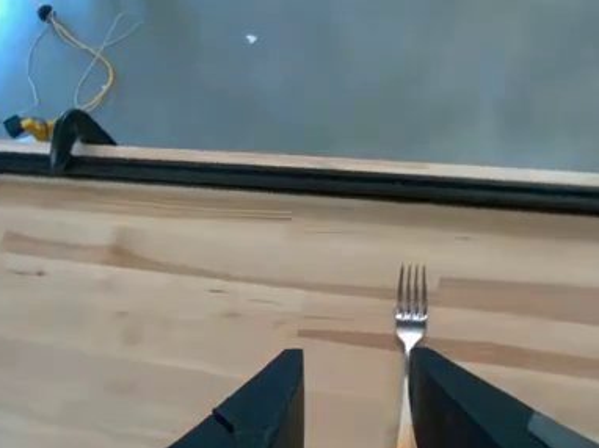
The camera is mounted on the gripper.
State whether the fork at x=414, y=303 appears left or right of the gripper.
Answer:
right
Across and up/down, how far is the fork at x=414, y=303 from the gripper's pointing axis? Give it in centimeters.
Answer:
7.9 cm to the right; 11.7 cm down
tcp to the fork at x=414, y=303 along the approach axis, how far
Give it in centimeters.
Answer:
31.3 cm
